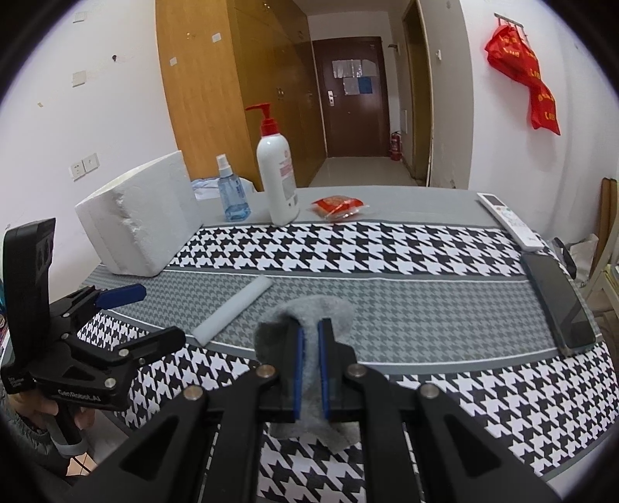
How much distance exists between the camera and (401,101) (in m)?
2.563

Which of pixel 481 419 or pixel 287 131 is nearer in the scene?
pixel 481 419

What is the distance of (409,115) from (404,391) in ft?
10.127

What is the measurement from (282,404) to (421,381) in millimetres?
144

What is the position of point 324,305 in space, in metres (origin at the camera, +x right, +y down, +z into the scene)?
(0.008, 0.023, 0.128)

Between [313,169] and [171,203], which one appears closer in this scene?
[171,203]

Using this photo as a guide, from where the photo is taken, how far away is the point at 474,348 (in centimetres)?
16.7

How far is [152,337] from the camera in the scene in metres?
0.123

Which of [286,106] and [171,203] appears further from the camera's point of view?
[286,106]

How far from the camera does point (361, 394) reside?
7.0cm

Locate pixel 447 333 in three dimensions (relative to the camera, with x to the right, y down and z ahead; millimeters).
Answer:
(128, 65, 187)

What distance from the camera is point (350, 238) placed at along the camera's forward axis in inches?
13.04

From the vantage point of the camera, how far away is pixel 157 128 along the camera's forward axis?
113.4 centimetres

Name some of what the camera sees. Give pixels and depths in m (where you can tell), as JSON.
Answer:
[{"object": "dark phone", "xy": [557, 302]}, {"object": "grey fuzzy cloth", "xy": [321, 310], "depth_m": 0.124}, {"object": "white remote", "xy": [511, 221], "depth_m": 0.285}]

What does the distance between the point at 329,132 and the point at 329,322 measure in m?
3.868

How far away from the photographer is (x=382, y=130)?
3.134m

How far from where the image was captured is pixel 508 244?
26.8 cm

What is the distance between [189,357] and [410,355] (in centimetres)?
20.9
